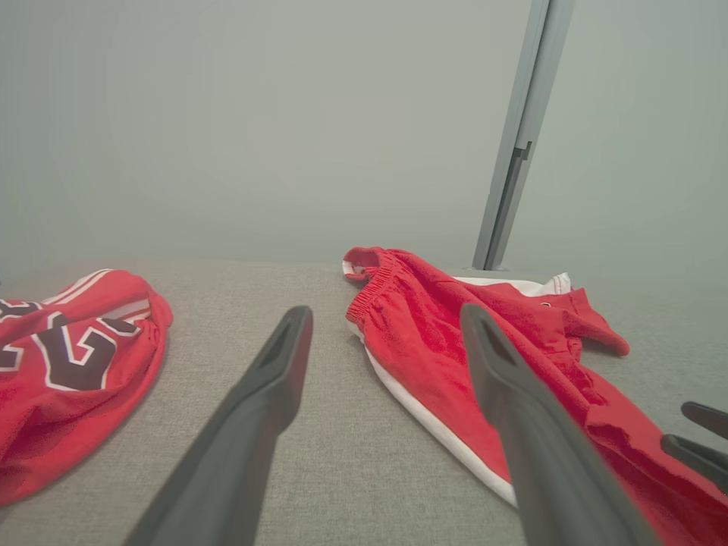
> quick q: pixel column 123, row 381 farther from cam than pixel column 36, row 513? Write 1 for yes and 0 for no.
1
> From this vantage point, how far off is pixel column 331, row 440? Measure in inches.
9.1 inches
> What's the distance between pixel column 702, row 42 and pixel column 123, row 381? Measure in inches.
37.0 inches
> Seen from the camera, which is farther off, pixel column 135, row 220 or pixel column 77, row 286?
pixel column 135, row 220
